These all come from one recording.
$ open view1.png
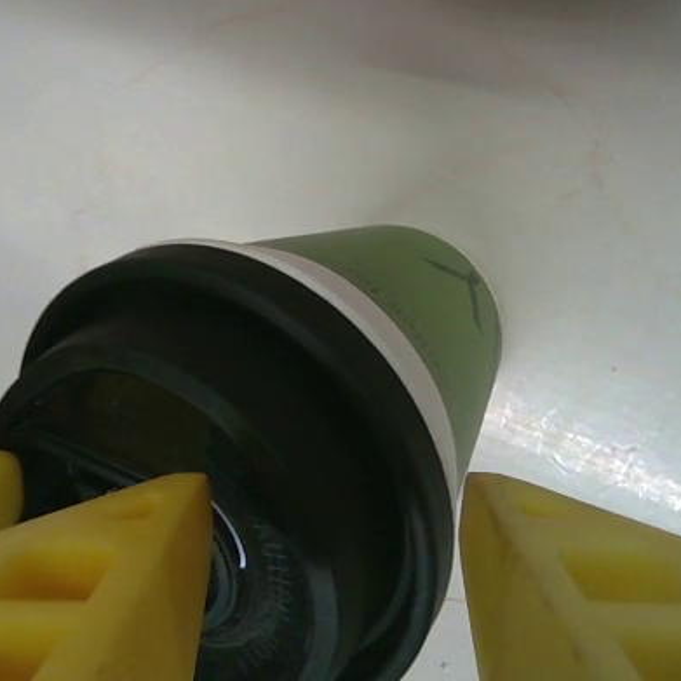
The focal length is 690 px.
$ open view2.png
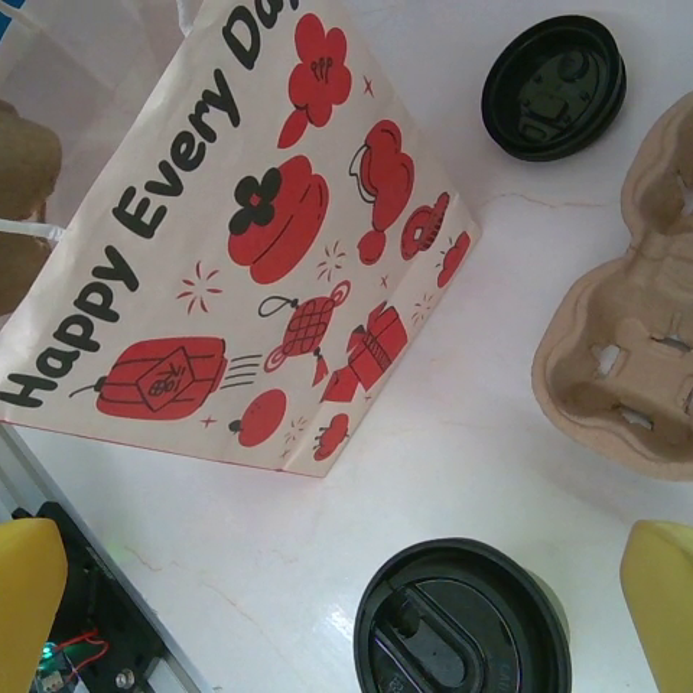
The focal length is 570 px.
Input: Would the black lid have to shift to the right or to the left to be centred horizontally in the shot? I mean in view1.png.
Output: Right
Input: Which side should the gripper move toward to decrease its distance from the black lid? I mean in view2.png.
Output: Right
